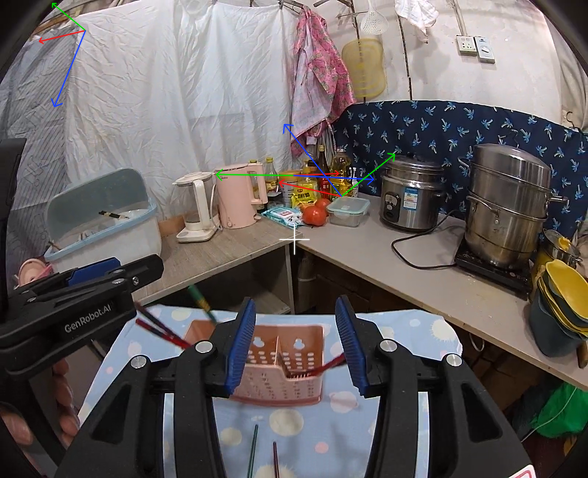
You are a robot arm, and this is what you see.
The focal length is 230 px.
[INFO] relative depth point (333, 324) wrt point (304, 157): -0.722m.
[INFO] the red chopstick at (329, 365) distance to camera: 0.232m.
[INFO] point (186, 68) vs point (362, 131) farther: Point (362, 131).
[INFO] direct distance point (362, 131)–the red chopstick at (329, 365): 1.156m.
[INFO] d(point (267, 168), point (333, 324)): 0.813m.
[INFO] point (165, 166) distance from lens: 0.732m.
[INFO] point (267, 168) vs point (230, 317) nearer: Point (230, 317).
